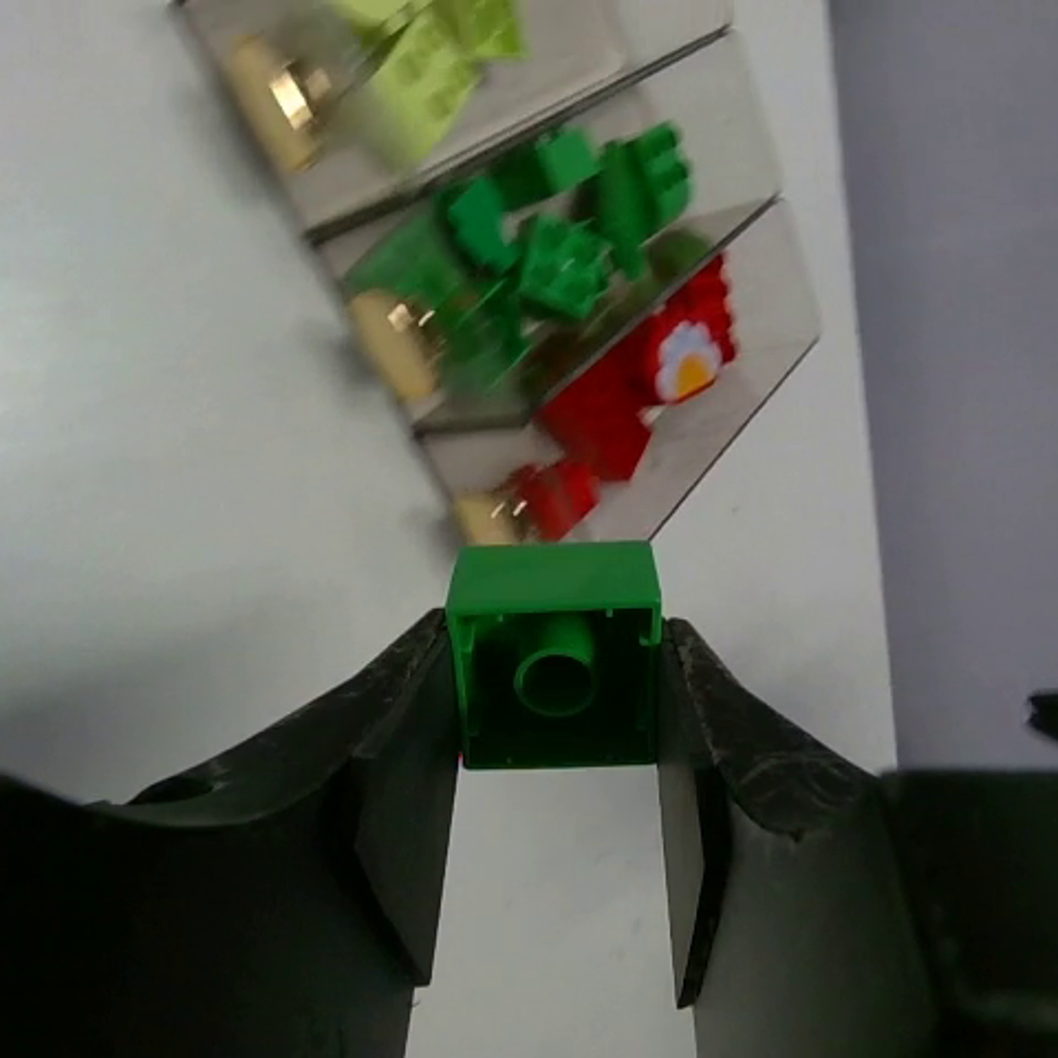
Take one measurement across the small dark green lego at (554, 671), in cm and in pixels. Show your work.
Actual size ≈ 3.5 cm
Opposite edges: (551, 544), (557, 765)
Size in pixels = √((557 − 551)² + (765 − 544)²) = 221 px
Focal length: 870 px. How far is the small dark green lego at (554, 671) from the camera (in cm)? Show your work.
Depth = focal length × actual size ÷ size in pixels = 870 × 3.5 ÷ 221 = 13.8 cm
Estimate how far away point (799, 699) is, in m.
0.576
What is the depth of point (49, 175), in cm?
24.3
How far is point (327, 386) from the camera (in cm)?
31.1
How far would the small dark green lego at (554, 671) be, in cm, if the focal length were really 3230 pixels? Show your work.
Depth = focal length × actual size ÷ size in pixels = 3230 × 3.5 ÷ 221 = 51.2 cm
